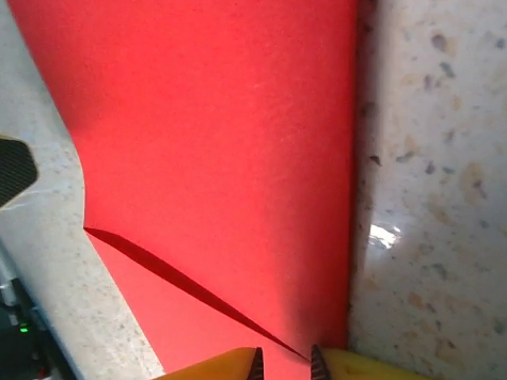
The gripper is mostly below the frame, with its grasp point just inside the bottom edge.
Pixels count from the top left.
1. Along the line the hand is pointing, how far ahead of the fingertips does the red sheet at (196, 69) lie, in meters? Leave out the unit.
0.027
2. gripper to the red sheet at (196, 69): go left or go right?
left
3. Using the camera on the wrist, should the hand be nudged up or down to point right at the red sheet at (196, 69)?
up
